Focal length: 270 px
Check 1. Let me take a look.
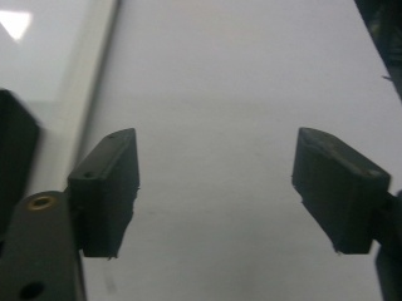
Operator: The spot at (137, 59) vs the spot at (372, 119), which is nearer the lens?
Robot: The spot at (372, 119).
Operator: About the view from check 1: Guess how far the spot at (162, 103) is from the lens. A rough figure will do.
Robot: 18 centimetres.
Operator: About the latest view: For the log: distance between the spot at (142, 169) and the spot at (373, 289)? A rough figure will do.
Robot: 12 centimetres.
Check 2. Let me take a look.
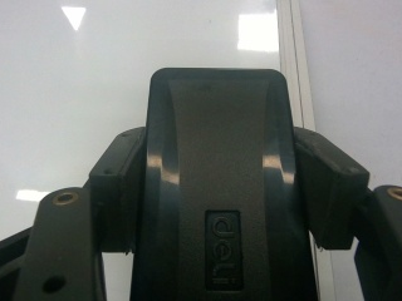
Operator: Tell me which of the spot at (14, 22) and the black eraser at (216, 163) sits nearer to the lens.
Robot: The black eraser at (216, 163).
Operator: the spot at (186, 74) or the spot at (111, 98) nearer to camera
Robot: The spot at (186, 74).
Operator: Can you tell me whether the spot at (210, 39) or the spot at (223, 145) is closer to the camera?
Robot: The spot at (223, 145).
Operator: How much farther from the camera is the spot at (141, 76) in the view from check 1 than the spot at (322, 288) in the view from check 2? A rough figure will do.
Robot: 7 centimetres.
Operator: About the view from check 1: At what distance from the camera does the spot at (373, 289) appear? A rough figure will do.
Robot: 12 centimetres.
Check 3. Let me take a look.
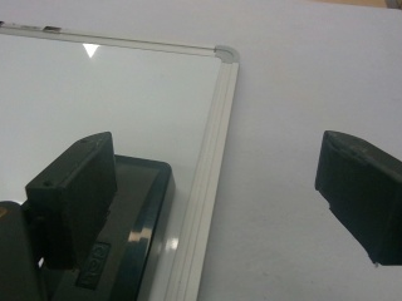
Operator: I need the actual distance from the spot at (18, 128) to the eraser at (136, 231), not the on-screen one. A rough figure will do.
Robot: 15 centimetres.
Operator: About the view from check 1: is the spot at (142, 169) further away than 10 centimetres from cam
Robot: Yes.
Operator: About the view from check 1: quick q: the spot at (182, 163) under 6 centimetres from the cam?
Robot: No.
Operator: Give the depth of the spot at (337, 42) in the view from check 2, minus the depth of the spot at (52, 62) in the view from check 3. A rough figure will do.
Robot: -6 centimetres.
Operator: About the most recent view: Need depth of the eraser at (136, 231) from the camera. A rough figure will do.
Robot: 14 centimetres.
